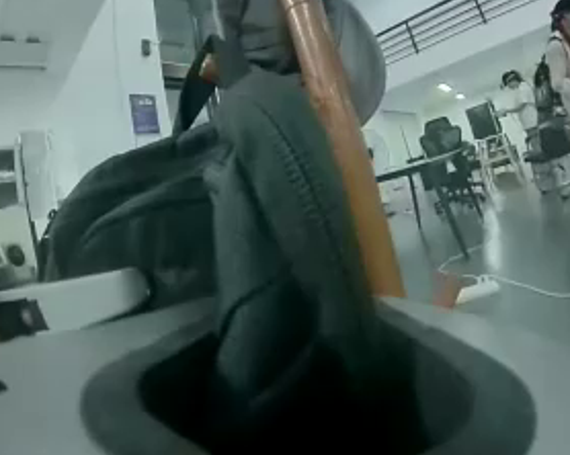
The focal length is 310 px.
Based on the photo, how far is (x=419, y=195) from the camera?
12.607ft

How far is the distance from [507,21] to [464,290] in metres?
5.142

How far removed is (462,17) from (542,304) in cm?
541.7

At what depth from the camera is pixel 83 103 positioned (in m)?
2.483

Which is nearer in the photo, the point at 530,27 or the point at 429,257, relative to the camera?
the point at 429,257

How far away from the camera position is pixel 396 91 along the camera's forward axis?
5439mm

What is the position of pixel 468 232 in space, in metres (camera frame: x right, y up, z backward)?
(1.582, -0.107, -2.474)

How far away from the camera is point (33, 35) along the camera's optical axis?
6.263ft

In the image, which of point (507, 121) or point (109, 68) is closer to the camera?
point (109, 68)

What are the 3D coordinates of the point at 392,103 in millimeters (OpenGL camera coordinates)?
(2171, 2421, -5587)

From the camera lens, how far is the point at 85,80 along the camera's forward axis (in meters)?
2.485

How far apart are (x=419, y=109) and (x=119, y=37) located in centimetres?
523.6

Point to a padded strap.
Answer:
(279, 222)

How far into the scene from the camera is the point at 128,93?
2804 millimetres

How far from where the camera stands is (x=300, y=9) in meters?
0.195

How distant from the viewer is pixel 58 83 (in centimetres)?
230.5

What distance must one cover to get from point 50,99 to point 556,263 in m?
3.913
